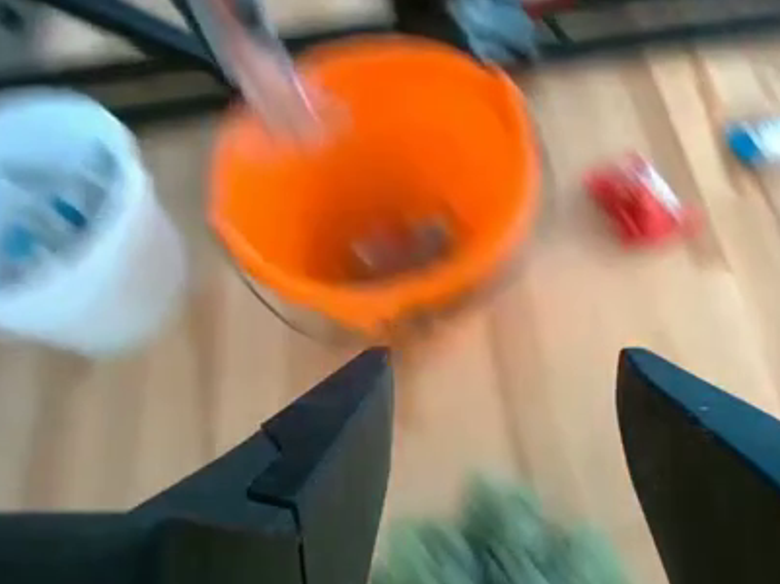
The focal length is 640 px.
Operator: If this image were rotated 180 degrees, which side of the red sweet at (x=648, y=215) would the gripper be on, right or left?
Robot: right
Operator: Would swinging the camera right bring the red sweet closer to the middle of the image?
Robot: yes
